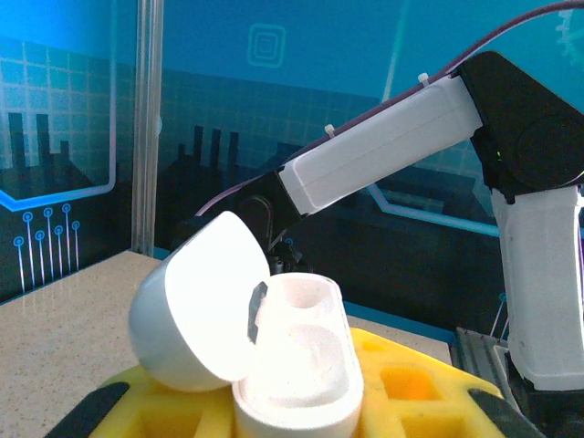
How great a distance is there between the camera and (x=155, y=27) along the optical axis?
726 millimetres

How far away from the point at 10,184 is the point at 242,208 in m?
0.460

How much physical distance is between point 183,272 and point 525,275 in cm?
33.8

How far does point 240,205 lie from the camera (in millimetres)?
341

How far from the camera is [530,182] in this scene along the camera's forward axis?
278 millimetres

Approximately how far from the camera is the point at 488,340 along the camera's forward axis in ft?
2.156

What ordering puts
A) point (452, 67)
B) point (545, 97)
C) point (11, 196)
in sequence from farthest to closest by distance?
1. point (11, 196)
2. point (452, 67)
3. point (545, 97)

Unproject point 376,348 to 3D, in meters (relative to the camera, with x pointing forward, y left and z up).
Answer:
(0.081, -0.019, -0.030)

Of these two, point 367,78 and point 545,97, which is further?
point 367,78

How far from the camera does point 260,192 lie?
342 mm

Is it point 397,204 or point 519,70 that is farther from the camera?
point 397,204

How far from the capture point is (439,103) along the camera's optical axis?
0.293 m

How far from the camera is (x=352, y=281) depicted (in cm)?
73.7

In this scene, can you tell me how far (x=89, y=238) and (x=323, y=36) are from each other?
2.015 ft

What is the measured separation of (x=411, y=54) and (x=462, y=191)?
0.258 meters

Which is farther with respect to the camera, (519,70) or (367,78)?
(367,78)

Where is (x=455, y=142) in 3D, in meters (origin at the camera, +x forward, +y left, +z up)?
(0.299, -0.139, 0.064)

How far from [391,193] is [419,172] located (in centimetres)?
6.3

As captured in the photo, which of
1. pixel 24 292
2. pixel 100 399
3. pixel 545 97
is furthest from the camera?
pixel 24 292

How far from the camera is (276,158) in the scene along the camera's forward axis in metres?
0.732

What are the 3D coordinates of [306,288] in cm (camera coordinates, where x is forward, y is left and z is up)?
(9.6, -0.4, -1.9)

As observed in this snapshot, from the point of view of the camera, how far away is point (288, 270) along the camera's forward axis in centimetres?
38.4

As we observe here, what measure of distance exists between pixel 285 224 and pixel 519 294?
8.88 inches
